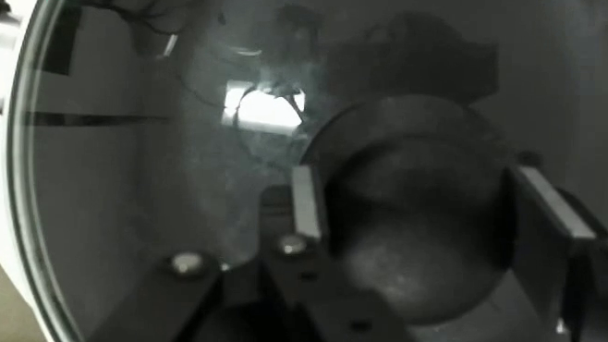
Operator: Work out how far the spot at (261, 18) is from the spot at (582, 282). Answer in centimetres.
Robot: Close to 15.8 cm.
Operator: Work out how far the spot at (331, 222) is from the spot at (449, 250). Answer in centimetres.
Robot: Close to 2.9 cm.
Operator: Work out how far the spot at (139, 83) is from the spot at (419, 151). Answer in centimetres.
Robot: Close to 12.4 cm.
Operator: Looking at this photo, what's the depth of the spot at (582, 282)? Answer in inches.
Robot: About 5.1 in from the camera.
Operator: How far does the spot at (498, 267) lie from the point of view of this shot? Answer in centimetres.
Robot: Maybe 16.4 cm.
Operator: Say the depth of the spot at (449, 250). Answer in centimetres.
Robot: 16.3 cm or so.
